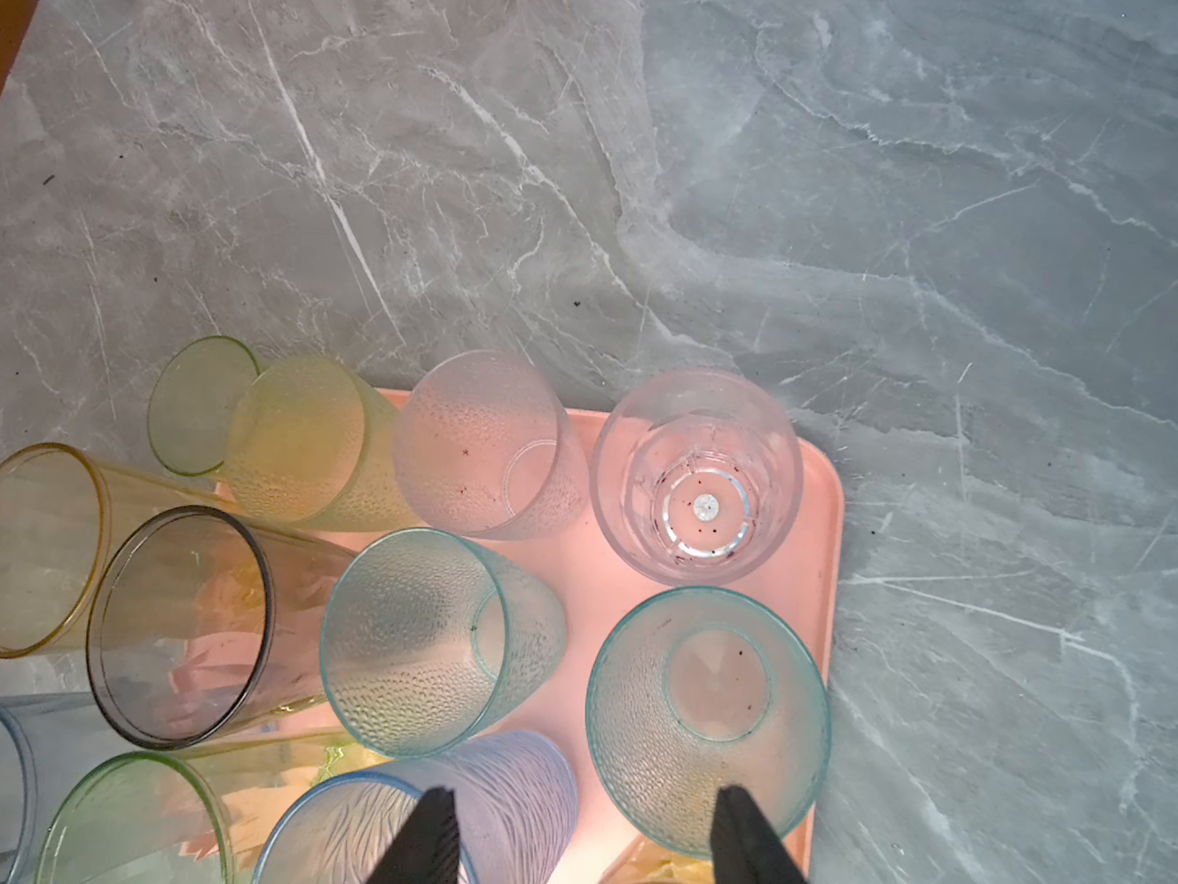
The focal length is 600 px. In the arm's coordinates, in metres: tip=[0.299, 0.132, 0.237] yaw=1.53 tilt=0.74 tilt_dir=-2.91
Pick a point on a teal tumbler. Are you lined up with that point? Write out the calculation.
Teal tumbler: at (702, 709)
Spot straight below the gripper: (679, 727)
Offset right in the image ≈ 0.008 m
Offset up in the image ≈ 0.005 m
Image right, in the arm's axes = (cos(yaw), sin(yaw)) = (cos(1.53), sin(1.53)) = (0.041, 0.999)
Image up, in the arm's axes = (-sin(yaw), cos(yaw)) = (-0.999, 0.041)
Move = offset right · image right + offset up · image up = 0.008 · (0.041, 0.999) + 0.005 · (-0.999, 0.041) = (-0.005, 0.008) m
New position = tip + move = (0.299, 0.132) + (-0.005, 0.008) = (0.294, 0.140) m
Distance to move = √((-0.005)² + 0.008²) = 0.009 m
Lined up (within 0.02 m)? 0.009 < 0.02, so yes
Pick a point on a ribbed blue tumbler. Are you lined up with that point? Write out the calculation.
Ribbed blue tumbler: at (327, 848)
Spot straight below the gripper: (679, 727)
Offset right in the image ≈ -0.115 m
Offset up in the image ≈ -0.037 m
Image right, in the arm's axes = (cos(yaw), sin(yaw)) = (cos(1.53), sin(1.53)) = (0.041, 0.999)
Image up, in the arm's axes = (-sin(yaw), cos(yaw)) = (-0.999, 0.041)
Move = offset right · image right + offset up · image up = -0.115 · (0.041, 0.999) + (-0.037) · (-0.999, 0.041) = (0.032, -0.116) m
New position = tip + move = (0.299, 0.132) + (0.032, -0.116) = (0.331, 0.016) m
Distance to move = √(0.032² + (-0.116)²) = 0.120 m
Lined up (within 0.02 m)? 0.120 ≥ 0.02, so no
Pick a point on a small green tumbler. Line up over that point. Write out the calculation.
Small green tumbler: at (195, 406)
Spot straight below the gripper: (679, 727)
Offset right in the image ≈ -0.261 m
Offset up in the image ≈ 0.139 m
Image right, in the arm's axes = (cos(yaw), sin(yaw)) = (cos(1.53), sin(1.53)) = (0.041, 0.999)
Image up, in the arm's axes = (-sin(yaw), cos(yaw)) = (-0.999, 0.041)
Move = offset right · image right + offset up · image up = -0.261 · (0.041, 0.999) + 0.139 · (-0.999, 0.041) = (-0.150, -0.255) m
New position = tip + move = (0.299, 0.132) + (-0.150, -0.255) = (0.149, -0.123) m
Distance to move = √((-0.150)² + (-0.255)²) = 0.296 m
Lined up to begin with (within 0.02 m)? 0.296 ≥ 0.02, so no
